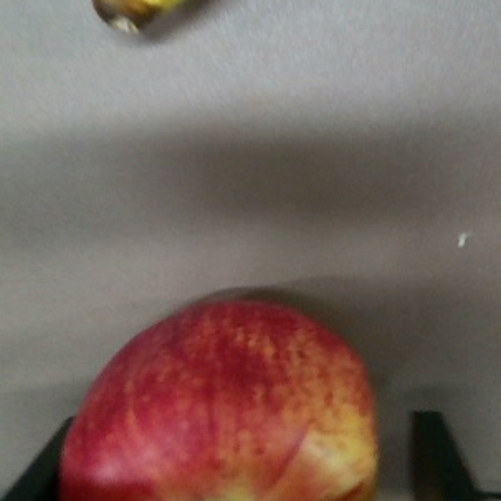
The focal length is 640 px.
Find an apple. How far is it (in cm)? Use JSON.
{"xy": [220, 448], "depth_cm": 11.4}
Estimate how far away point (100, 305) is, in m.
0.170
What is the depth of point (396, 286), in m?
0.170
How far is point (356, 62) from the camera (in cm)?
15.7
